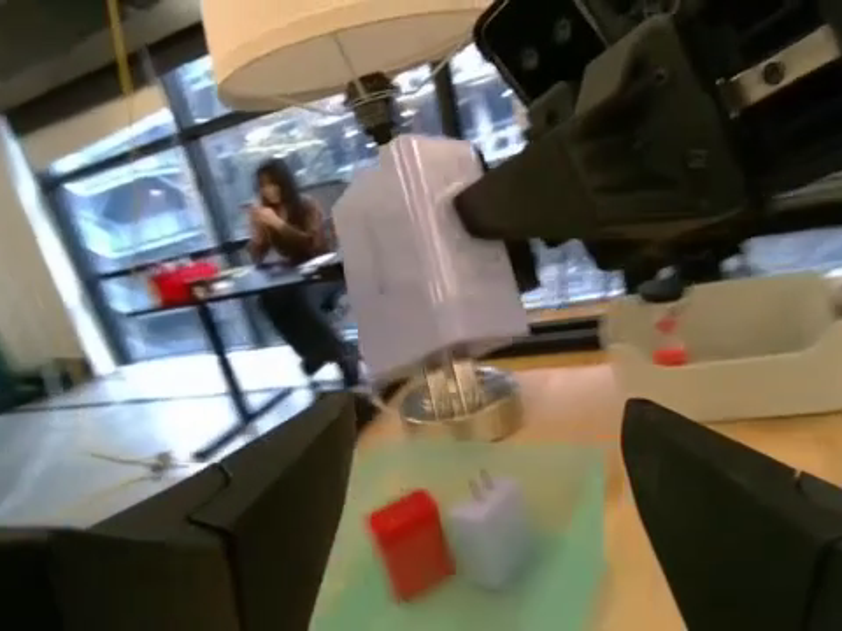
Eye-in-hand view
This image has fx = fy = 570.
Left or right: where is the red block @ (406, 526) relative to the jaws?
I'd say left.
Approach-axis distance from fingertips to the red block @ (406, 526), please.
Roughly 20.5 cm.
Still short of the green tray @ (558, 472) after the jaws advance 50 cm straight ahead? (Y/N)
N
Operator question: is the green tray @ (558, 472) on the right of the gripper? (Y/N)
Y
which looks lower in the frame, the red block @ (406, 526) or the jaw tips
The red block @ (406, 526) is lower in the frame.
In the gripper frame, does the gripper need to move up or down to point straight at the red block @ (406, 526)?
It's down.
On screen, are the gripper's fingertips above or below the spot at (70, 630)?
In the frame, the gripper's fingertips are above the spot at (70, 630).
